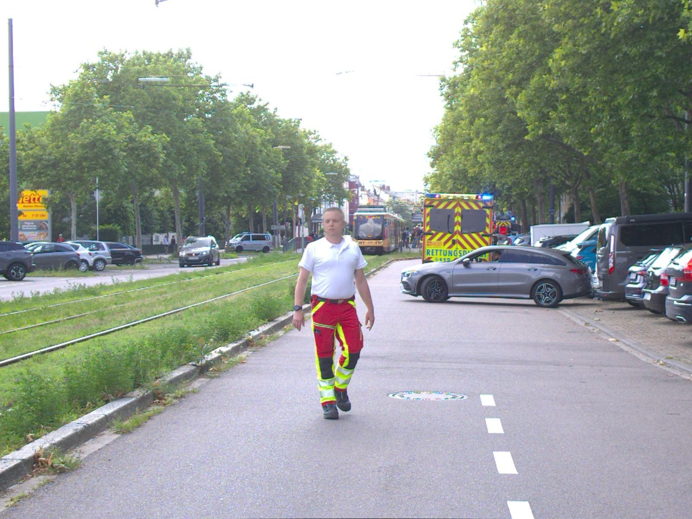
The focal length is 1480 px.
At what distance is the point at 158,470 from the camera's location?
9.53 meters

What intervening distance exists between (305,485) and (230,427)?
2.70m

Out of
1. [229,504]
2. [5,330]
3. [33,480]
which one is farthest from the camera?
[5,330]

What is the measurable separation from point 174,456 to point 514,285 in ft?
84.1

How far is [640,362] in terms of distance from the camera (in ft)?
61.7

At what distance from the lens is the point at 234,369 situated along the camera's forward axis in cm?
1661

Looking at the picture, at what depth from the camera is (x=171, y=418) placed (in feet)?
39.8

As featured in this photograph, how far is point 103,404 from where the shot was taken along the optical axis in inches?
477

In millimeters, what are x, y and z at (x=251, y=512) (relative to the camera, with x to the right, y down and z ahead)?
(-519, 1374, 8119)

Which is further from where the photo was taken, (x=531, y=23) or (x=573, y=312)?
(x=531, y=23)

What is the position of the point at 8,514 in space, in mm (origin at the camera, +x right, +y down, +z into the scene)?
(-1801, 1353, 7922)

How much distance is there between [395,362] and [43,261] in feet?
139

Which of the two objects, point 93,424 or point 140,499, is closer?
point 140,499

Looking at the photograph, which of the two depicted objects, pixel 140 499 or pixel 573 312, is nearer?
pixel 140 499

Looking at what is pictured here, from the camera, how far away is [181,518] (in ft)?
26.2

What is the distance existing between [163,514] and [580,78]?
90.3ft

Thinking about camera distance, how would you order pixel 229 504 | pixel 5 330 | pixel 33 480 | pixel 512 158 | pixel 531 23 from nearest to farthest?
pixel 229 504
pixel 33 480
pixel 5 330
pixel 531 23
pixel 512 158

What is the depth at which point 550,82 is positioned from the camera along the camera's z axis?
36102 millimetres

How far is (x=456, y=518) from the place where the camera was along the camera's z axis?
8.20m

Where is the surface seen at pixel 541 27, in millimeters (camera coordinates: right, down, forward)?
(4951, -5821, 37468)

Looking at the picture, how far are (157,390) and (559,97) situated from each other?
24818mm

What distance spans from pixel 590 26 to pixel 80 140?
45.3 metres

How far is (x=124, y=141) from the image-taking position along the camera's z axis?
7384 cm
